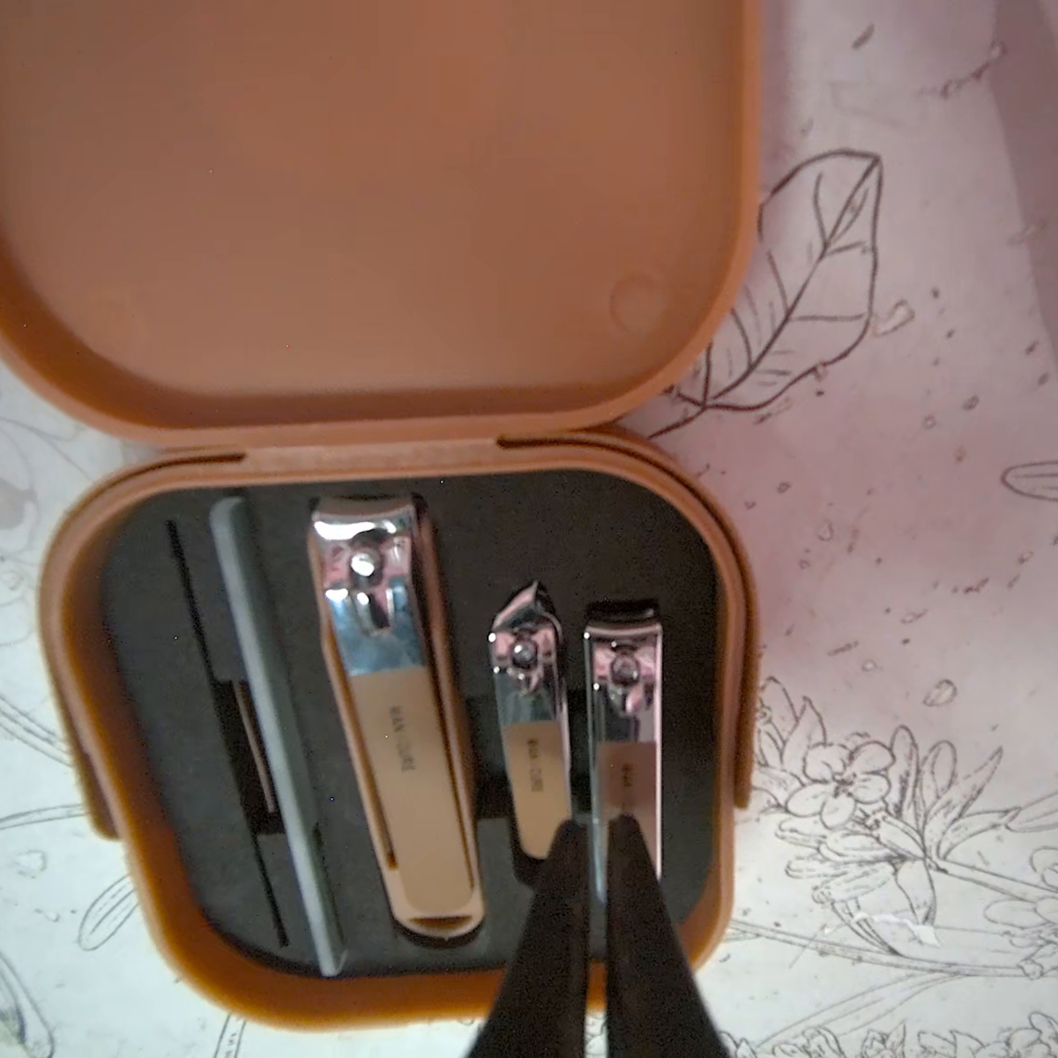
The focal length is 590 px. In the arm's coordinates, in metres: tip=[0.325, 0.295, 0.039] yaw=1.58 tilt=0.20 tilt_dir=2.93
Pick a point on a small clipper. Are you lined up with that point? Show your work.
Small clipper: at (624, 733)
Spot straight below the gripper: (598, 809)
Offset right in the picture ≈ 0.004 m
Offset up in the picture ≈ 0.014 m
Picture right, in the arm's axes = (cos(yaw), sin(yaw)) = (cos(1.58), sin(1.58)) = (-0.009, 1.000)
Picture up, in the arm's axes = (-sin(yaw), cos(yaw)) = (-1.000, -0.009)
Move = offset right × picture right + offset up × picture up = 0.004 × (-0.009, 1.000) + 0.014 × (-1.000, -0.009) = (-0.014, 0.004) m
Goal = tip + move = (0.325, 0.295) + (-0.014, 0.004) = (0.311, 0.299) m
Length of the move = √((-0.014)² + 0.004²) = 0.015 m
Lined up (within 0.02 m)? 0.015 < 0.02, so yes
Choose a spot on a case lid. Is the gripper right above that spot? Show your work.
Case lid: at (313, 182)
Spot straight below the gripper: (598, 809)
Offset right in the picture ≈ -0.041 m
Offset up in the picture ≈ 0.094 m
Picture right, in the arm's axes = (cos(yaw), sin(yaw)) = (cos(1.58), sin(1.58)) = (-0.009, 1.000)
Picture up, in the arm's axes = (-sin(yaw), cos(yaw)) = (-1.000, -0.009)
Move = offset right × picture right + offset up × picture up = -0.041 × (-0.009, 1.000) + 0.094 × (-1.000, -0.009) = (-0.094, -0.042) m
Goal = tip + move = (0.325, 0.295) + (-0.094, -0.042) = (0.231, 0.253) m
Length of the move = √((-0.094)² + (-0.042)²) = 0.103 m
Lined up (within 0.02 m)? 0.103 ≥ 0.02, so no
